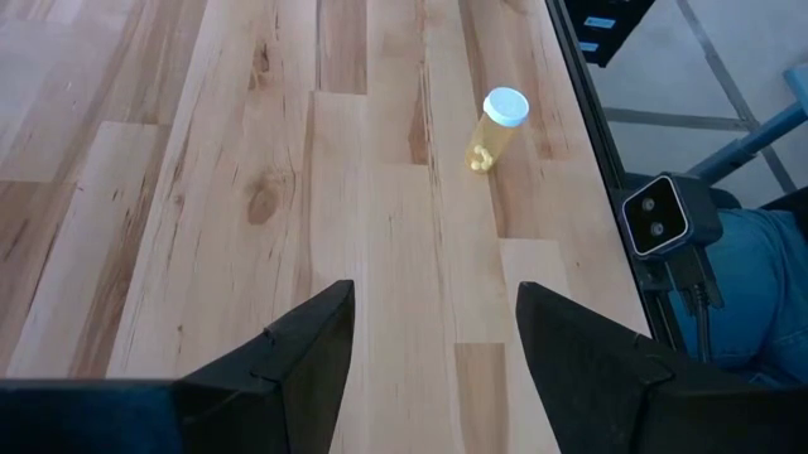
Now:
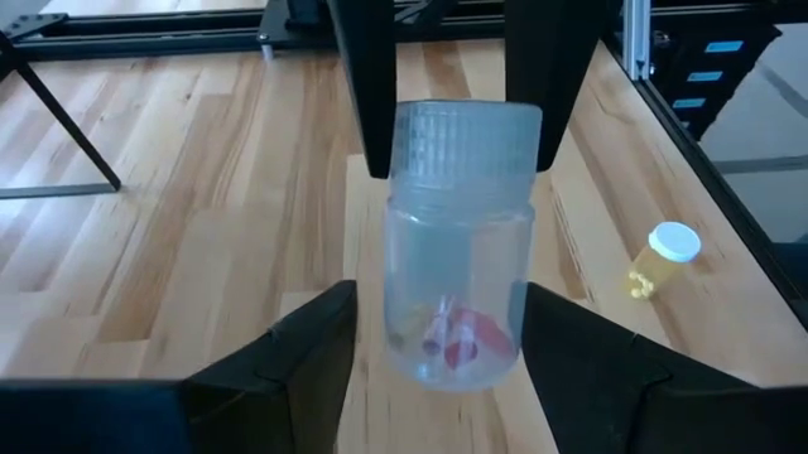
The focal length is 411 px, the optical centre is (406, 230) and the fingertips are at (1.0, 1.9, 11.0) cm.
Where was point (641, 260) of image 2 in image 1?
[481, 130]
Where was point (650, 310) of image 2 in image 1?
[485, 184]
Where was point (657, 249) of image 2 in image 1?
[488, 112]
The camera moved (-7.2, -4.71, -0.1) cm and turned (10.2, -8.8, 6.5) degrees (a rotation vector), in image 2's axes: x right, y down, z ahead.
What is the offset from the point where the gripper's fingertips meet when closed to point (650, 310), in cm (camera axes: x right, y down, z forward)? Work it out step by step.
Match in image 1: (485, 184)
Lens distortion: small
Corrected for the turn = (485, 184) rotated by (-10.2, 8.8, -6.5) degrees = (550, 244)
Disparity in x = 550 - 650 = -100 px
Pixels from centre = 550 - 406 = 144 px
Depth = (focal length × move right - pixels from centre × move ahead) / disparity = (411 × (-7.2) - 144 × (-0.1)) / (-100) = (-2959.2 - (-14.4)) / (-100) = -2944.8 / (-100) = 29.4 cm
Right of the camera ≈ 17.6 cm
Down from the camera ≈ 5.9 cm
From the fingertips = (right, down, depth) - fingertips = (17.6, 5.9, 29.4) - (1.0, 1.9, 11.0) = (16.6, 4.0, 18.4) cm
If I closed now, would that point be between the fingertips? no
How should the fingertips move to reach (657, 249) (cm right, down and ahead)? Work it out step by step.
Match in image 1: (488, 112)
Lens distortion: small
Corrected for the turn = (488, 112) rotated by (-10.2, 8.8, -6.5) degrees = (542, 173)
Disparity in x = 542 - 657 = -115 px
Pixels from centre = 542 - 406 = 136 px
Depth = (focal length × move right - pixels from centre × move ahead) / disparity = (411 × (-7.2) - 136 × (-0.1)) / (-115) = (-2959.2 - (-13.6)) / (-115) = -2945.6 / (-115) = 25.6 cm
Right of the camera ≈ 15.8 cm
Down from the camera ≈ 1.2 cm
From the fingertips = (right, down, depth) - fingertips = (15.8, 1.2, 25.6) - (1.0, 1.9, 11.0) = (14.8, -0.7, 14.6) cm
If I closed now, would that point be between the fingertips? no
